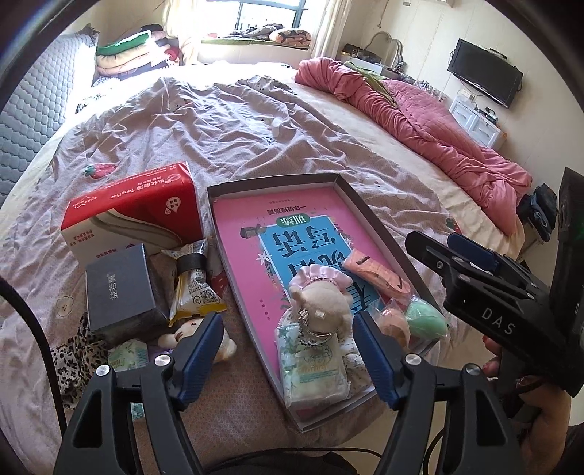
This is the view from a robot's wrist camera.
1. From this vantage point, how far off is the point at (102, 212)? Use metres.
0.173 metres
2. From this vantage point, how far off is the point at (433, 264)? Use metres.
0.123 metres
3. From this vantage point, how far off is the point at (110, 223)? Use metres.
0.184 metres
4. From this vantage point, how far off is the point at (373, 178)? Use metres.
0.435 metres
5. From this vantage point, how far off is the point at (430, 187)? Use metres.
0.502 metres
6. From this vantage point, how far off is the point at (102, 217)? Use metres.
0.174 metres
